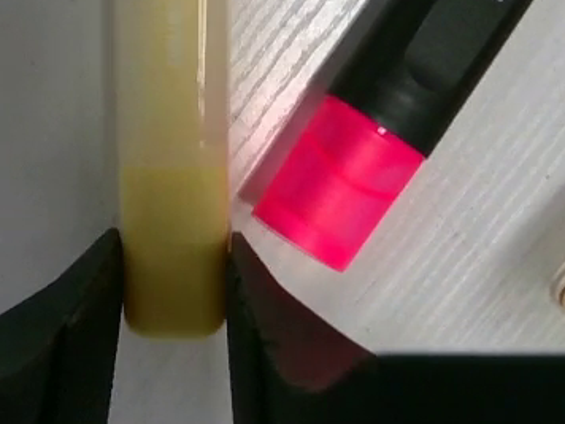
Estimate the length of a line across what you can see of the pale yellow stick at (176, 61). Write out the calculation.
Physical size ≈ 2.4 cm
Endpoints: (113, 62), (228, 61)
Size in the image = √((228 − 113)² + (62 − 61)²) = 115 px
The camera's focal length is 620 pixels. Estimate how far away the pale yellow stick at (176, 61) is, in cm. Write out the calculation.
Depth = focal length × physical size ÷ size in the image = 620 × 2.4 ÷ 115 = 12.9 cm
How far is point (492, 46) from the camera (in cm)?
13.1
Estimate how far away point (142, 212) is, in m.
0.132
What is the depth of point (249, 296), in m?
0.103
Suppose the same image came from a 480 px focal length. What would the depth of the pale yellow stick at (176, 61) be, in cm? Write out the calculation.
Depth = focal length × physical size ÷ size in the image = 480 × 2.4 ÷ 115 = 10.0 cm
